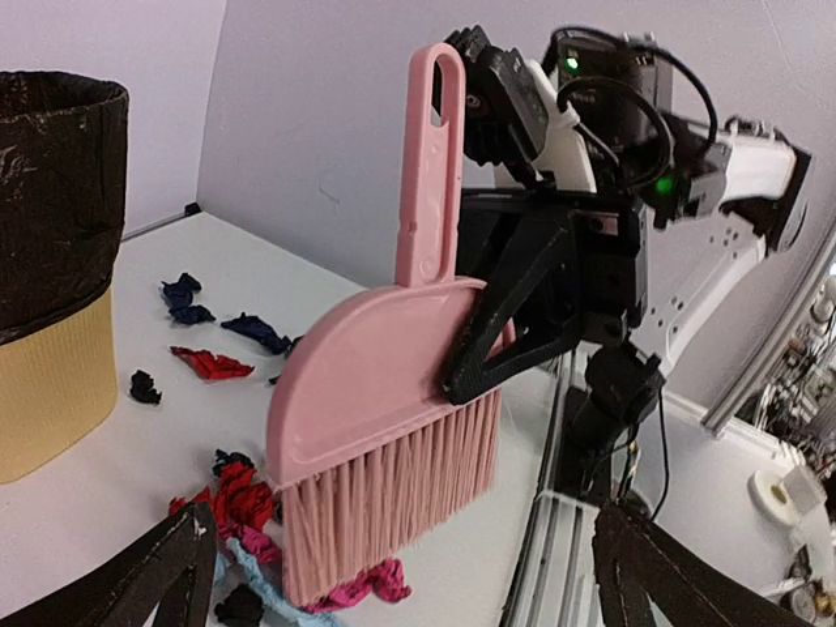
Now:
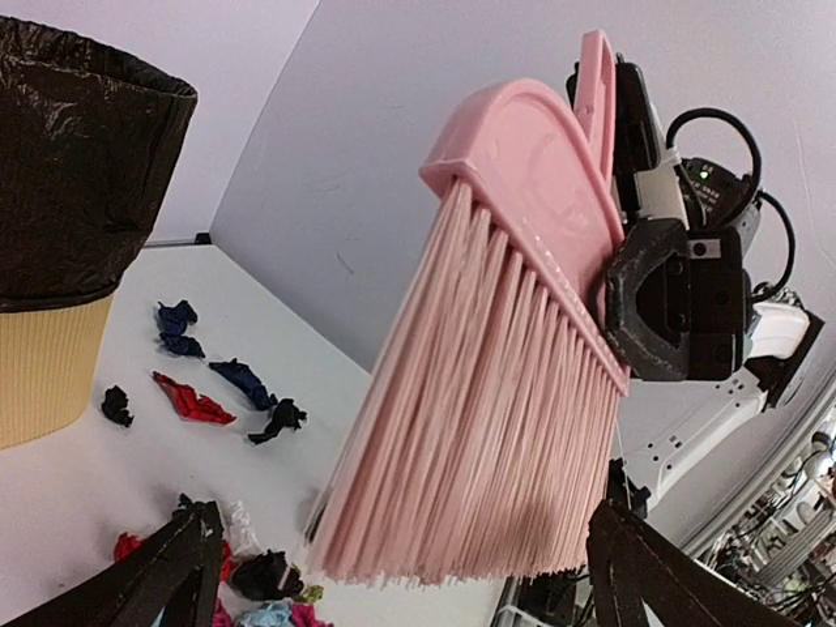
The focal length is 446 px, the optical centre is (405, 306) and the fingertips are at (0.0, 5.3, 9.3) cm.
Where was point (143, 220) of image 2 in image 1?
[112, 218]
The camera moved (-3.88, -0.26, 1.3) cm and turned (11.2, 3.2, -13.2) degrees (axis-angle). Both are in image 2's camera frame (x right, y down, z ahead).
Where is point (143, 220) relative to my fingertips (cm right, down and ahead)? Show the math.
In image 1: (112, 218)
Lens distortion: too large to triangulate
Estimated depth ≈ 26.2 cm
Right of the camera ≈ -17.8 cm
Down from the camera ≈ -5.8 cm
From the fingertips = (right, down, depth) − fingertips = (-17.8, -5.8, 26.2) − (0.0, 5.3, 9.3) = (-17.8, -11.1, 16.9) cm
Would the fingertips close on that exact spot? no
